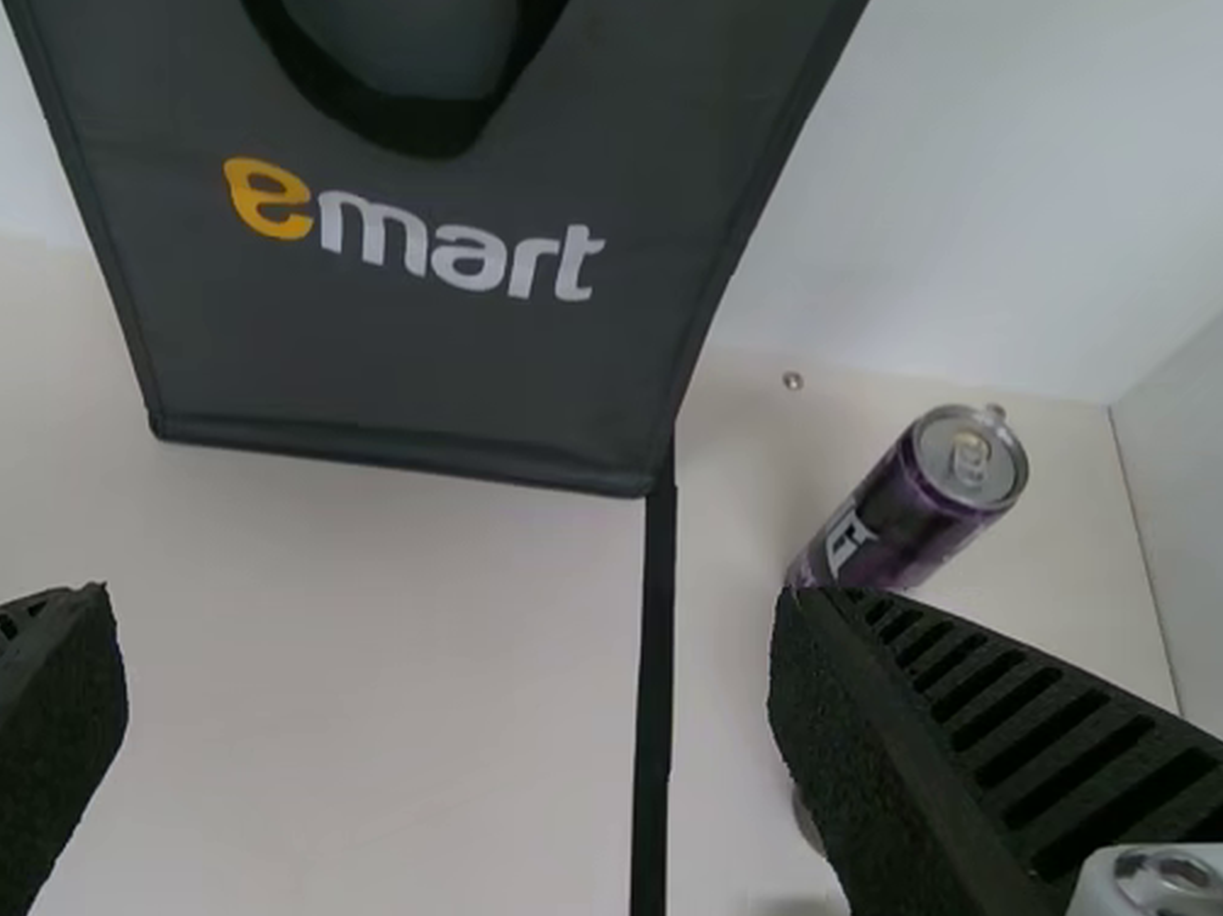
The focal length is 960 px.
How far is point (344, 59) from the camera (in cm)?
30.3
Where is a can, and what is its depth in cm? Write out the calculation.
Position in the image: (912, 500)
Opposite edges: (870, 470), (946, 559)
Apparent size = √((946 − 870)² + (559 − 470)²) = 117 px
Actual size ≈ 5.4 cm
Distance from the camera = focal length × actual size ÷ apparent size = 960 × 5.4 ÷ 117 = 44.3 cm
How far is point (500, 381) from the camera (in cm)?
47.5
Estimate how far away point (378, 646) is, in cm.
50.8
